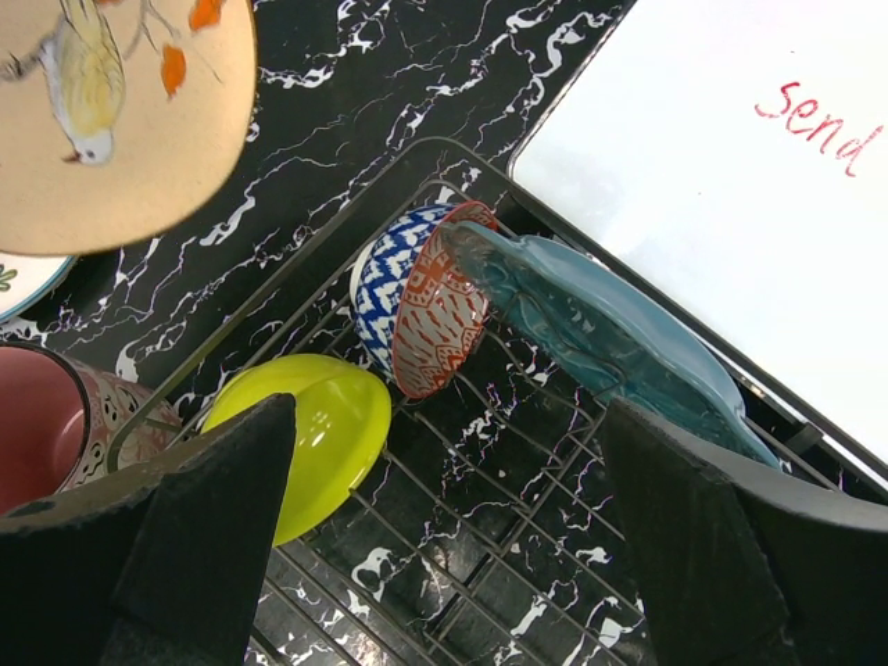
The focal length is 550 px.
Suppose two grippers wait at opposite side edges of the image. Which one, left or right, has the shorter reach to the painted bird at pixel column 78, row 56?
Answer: left
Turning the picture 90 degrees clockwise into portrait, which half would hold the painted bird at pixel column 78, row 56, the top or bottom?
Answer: top
